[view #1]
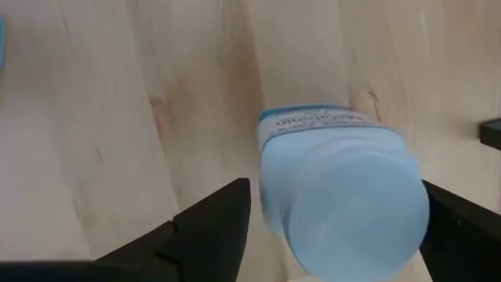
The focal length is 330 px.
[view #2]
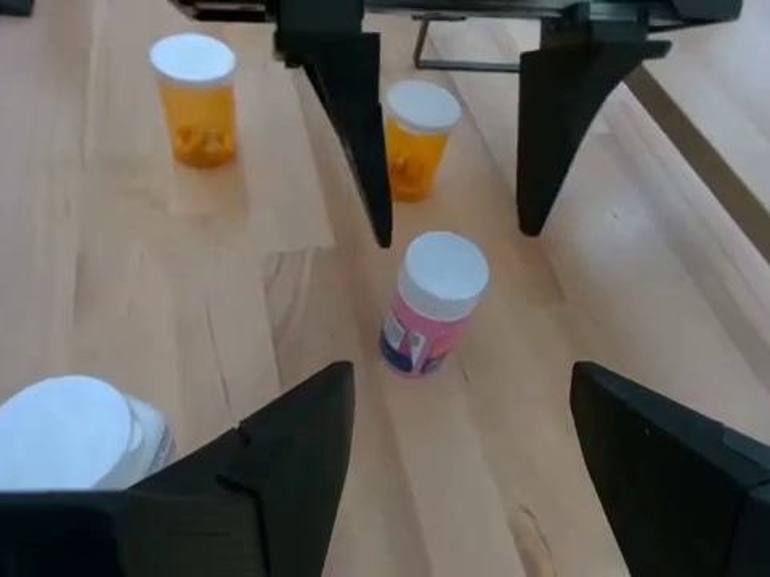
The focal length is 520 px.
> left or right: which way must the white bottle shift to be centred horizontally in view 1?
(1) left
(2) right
1
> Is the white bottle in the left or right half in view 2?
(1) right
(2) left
2
